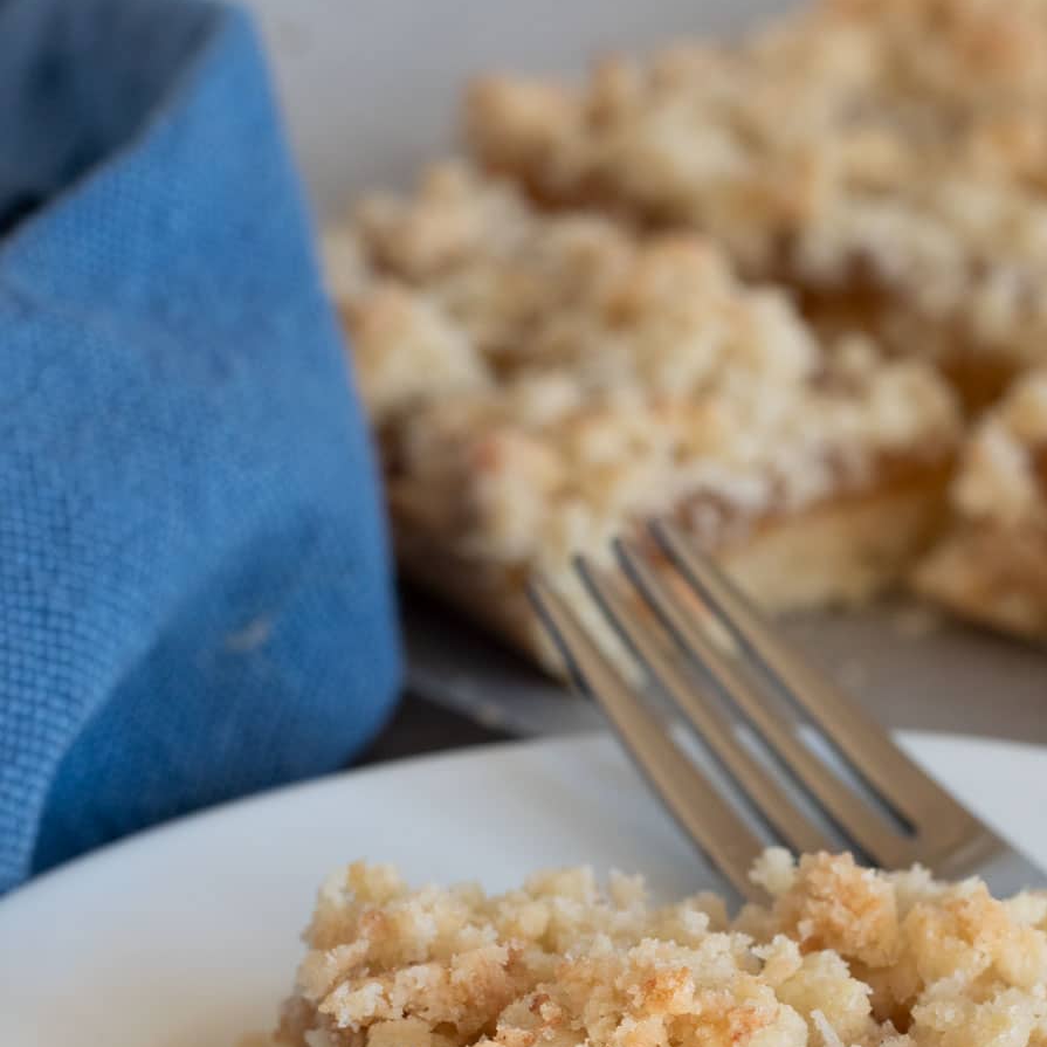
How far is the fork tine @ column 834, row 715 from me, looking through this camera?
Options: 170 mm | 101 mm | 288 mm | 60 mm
288 mm
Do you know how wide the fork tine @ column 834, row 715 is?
4 mm
